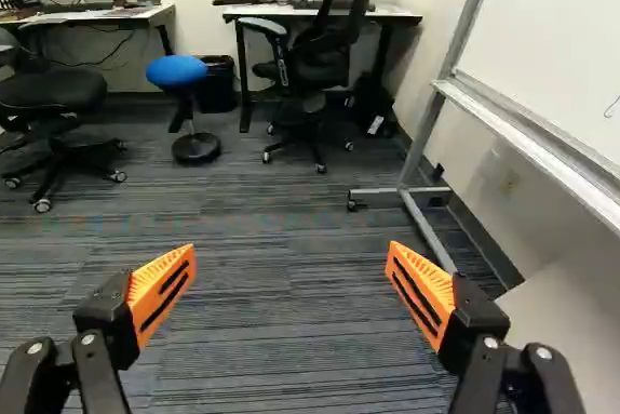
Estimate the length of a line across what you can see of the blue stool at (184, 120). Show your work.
Real size ≈ 59.5 cm
Edge pixels: (174, 56), (192, 162)
Apparent size = √((192 - 174)² + (162 - 56)²) = 108 px
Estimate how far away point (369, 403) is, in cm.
77.2
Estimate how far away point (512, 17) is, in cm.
69.2
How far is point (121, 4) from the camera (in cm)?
174.8
